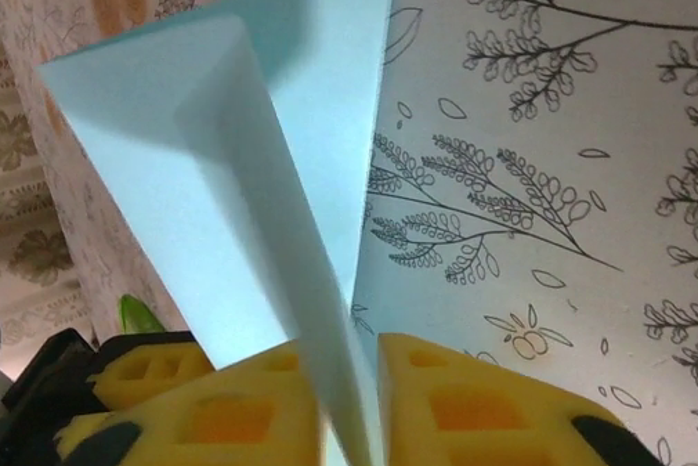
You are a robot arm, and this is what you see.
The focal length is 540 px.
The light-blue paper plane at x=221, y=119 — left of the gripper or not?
yes
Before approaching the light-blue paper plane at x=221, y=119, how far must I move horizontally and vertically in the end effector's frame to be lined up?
left by 2.5 centimeters, then up by 3.4 centimeters
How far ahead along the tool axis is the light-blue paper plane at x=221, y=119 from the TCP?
about 2.6 centimeters
